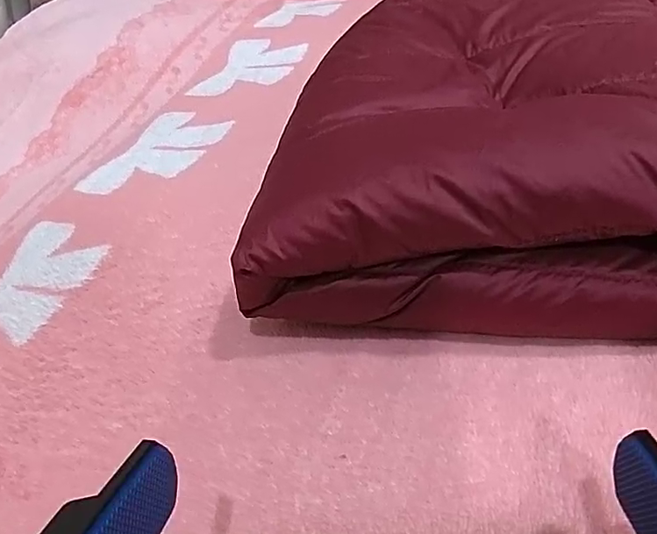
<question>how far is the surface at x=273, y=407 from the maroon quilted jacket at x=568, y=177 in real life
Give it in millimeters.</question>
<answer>116</answer>
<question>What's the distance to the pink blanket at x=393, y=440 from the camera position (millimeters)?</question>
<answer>154</answer>
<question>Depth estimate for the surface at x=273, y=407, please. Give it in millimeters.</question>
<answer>174</answer>
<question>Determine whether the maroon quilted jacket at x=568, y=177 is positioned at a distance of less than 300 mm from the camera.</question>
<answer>Yes</answer>
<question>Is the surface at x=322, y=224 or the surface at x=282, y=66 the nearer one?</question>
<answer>surface at x=322, y=224</answer>
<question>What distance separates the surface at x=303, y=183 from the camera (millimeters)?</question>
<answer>175</answer>
